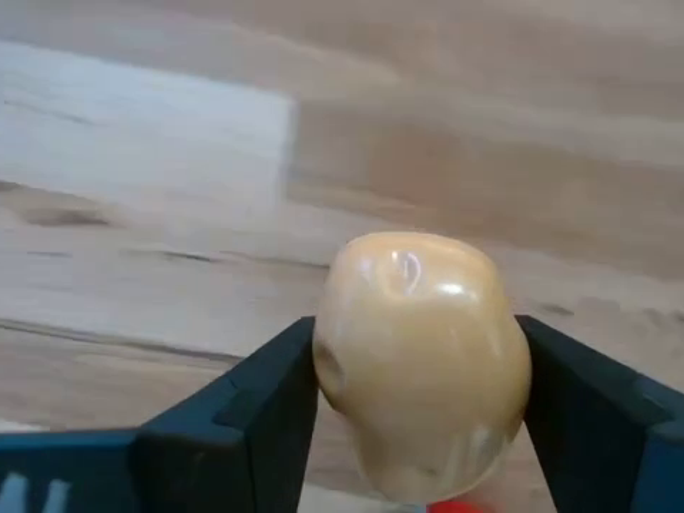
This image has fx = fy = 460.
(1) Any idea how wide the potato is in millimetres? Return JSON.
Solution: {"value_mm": 40}
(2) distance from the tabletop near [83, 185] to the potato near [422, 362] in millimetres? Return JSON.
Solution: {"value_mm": 134}
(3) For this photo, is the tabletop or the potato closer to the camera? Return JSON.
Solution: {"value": "potato"}
